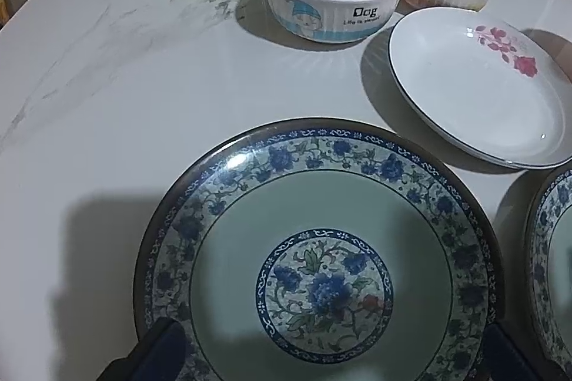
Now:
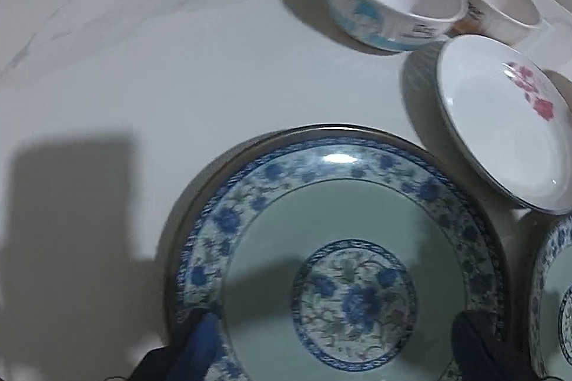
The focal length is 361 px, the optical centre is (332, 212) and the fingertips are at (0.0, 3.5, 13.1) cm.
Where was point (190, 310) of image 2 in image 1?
[157, 314]
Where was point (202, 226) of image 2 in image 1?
[165, 234]
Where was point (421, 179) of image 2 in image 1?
[382, 158]
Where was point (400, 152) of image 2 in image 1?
[355, 135]
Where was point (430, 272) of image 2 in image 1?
[404, 252]
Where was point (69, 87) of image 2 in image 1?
[59, 137]
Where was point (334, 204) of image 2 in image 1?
[293, 197]
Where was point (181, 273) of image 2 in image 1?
[148, 279]
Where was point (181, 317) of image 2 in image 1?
[150, 319]
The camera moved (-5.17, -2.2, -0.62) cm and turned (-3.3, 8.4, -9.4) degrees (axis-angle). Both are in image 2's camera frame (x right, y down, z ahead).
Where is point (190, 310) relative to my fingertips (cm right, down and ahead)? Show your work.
Match in image 1: (157, 314)
Lens distortion: too large to triangulate
Estimated depth ≈ 15.9 cm
Right of the camera ≈ -6.8 cm
Down from the camera ≈ 4.7 cm
Offset = (right, down, depth) − fingertips = (-6.8, 4.7, 15.9) − (0.0, 3.5, 13.1) = (-6.8, 1.2, 2.8) cm
Between the fingers? no
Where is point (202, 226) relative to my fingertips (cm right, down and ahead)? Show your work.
Match in image 1: (165, 234)
Lens distortion: too large to triangulate
Estimated depth ≈ 17.3 cm
Right of the camera ≈ -6.5 cm
Down from the camera ≈ 0.7 cm
Offset = (right, down, depth) − fingertips = (-6.5, 0.7, 17.3) − (0.0, 3.5, 13.1) = (-6.5, -2.8, 4.2) cm
Between the fingers? no
